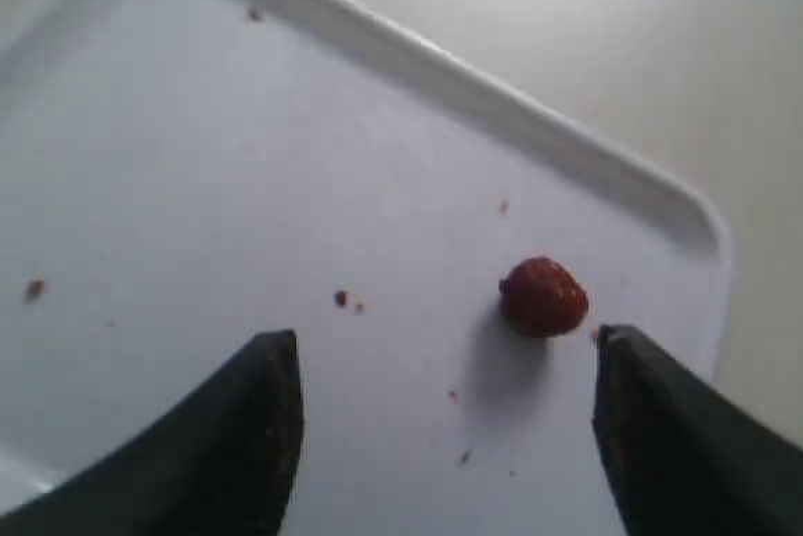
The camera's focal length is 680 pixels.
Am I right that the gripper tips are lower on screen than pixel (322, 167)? Yes.
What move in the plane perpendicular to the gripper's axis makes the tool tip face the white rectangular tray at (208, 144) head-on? I'd say 7.9 cm left and 0.7 cm up.
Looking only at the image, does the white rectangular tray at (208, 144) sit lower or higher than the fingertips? In the image, the white rectangular tray at (208, 144) appears higher than the fingertips.
